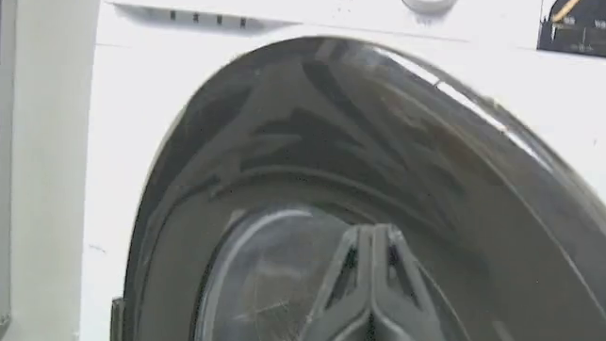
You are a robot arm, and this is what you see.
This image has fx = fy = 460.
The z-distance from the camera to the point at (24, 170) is 119.5 centimetres.
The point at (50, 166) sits 117.6 centimetres from the camera.
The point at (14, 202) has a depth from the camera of 120.5 centimetres.
